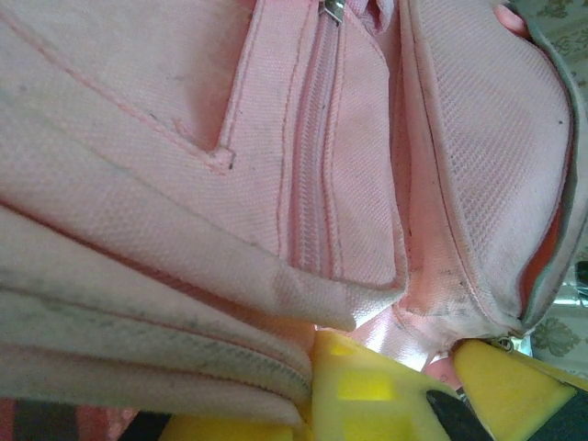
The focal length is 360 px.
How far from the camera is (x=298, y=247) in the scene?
0.077 metres

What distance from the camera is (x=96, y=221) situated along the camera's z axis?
0.166 ft

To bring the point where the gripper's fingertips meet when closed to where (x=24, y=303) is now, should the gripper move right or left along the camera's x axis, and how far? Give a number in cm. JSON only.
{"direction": "left", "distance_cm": 3.7}

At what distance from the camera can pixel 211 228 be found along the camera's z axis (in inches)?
2.47

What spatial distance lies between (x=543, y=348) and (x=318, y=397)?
737 millimetres

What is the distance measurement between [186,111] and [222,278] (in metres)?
0.035

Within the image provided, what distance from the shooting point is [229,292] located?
63 millimetres

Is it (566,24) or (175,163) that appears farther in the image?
(566,24)

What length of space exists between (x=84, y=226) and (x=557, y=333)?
30.05 inches

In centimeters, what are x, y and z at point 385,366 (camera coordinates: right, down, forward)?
(1.8, 3.0, 7.3)

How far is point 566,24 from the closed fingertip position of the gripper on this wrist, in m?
0.756

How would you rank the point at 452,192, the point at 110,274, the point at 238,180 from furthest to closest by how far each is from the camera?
the point at 452,192 → the point at 238,180 → the point at 110,274

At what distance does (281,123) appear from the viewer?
87 millimetres

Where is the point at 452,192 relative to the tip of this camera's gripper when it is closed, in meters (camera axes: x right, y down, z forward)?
(0.050, -0.044, 0.026)

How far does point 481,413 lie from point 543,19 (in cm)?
72.6

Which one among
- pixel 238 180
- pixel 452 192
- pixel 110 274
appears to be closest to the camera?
pixel 110 274

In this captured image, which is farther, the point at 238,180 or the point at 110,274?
the point at 238,180

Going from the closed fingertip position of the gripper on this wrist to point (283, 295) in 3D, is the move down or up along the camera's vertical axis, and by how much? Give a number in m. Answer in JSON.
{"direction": "up", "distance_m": 0.020}

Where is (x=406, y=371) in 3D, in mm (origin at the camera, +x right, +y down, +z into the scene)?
(22, 30, 70)

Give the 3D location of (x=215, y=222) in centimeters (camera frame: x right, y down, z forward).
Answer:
(-1.5, 0.0, 6.5)

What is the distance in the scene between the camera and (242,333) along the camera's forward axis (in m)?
0.060

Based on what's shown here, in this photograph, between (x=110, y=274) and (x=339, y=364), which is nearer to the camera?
(x=110, y=274)

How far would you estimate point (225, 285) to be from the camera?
0.203 feet

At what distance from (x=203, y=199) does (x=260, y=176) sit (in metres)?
0.016

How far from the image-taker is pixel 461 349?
0.485ft

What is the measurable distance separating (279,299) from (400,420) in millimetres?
29

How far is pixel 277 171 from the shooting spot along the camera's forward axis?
0.081 metres
